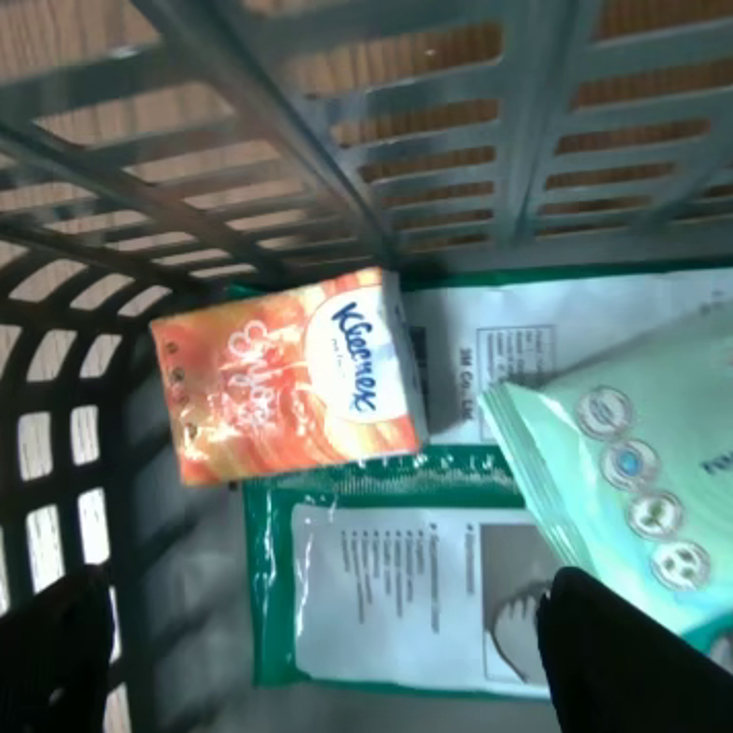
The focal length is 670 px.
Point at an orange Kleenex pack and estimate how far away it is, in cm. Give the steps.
Position in the image: (290, 380)
Endpoints: (274, 295), (306, 466)
Apparent size = √((306 − 274)² + (466 − 295)²) = 174 px
Actual size ≈ 4.9 cm
Depth = focal length × actual size / apparent size = 670 × 4.9 / 174 = 18.9 cm
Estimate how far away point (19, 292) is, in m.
0.169
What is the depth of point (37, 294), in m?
0.174
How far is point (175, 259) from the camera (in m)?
0.184
